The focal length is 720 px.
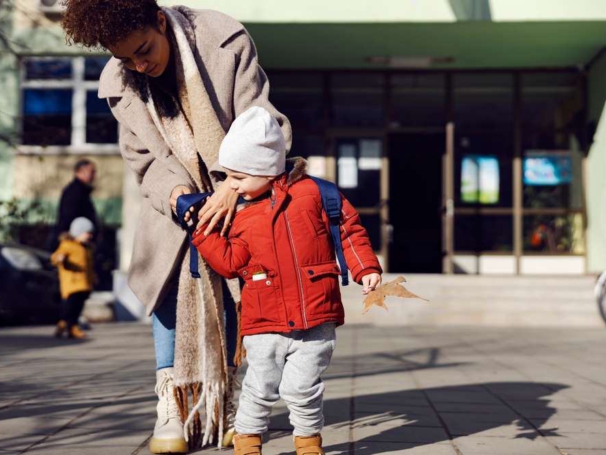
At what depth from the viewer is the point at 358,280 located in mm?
2640

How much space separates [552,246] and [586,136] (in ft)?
6.53

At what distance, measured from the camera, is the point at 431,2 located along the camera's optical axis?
1033cm

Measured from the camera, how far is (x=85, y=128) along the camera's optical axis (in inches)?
511

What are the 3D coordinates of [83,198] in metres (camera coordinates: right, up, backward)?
(-2.48, 0.33, -8.17)

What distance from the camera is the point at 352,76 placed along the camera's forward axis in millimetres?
13209

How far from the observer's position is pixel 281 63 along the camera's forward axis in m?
12.8

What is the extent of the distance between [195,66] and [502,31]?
8944mm

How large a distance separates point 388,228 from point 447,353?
6422 mm

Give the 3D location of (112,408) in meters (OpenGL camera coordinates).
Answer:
(-1.03, -0.98, -3.91)

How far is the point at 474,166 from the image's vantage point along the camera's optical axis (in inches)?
514

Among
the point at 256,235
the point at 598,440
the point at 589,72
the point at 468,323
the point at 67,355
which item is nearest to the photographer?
the point at 256,235

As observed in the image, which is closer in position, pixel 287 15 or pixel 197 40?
pixel 197 40

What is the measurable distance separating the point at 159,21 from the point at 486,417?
2.57 metres

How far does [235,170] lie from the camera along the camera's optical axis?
2627 millimetres

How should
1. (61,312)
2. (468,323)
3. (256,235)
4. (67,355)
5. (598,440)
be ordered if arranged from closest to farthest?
(256,235), (598,440), (67,355), (61,312), (468,323)

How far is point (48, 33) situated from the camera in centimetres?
1158

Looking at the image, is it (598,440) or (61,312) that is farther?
(61,312)

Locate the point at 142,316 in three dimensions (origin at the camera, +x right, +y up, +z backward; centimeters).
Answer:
(-226, -126, -1017)

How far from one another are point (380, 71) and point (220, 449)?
10891 millimetres

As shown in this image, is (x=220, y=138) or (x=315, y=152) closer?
(x=220, y=138)

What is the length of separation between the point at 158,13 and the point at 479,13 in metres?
8.42

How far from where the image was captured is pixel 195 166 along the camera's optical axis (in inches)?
117
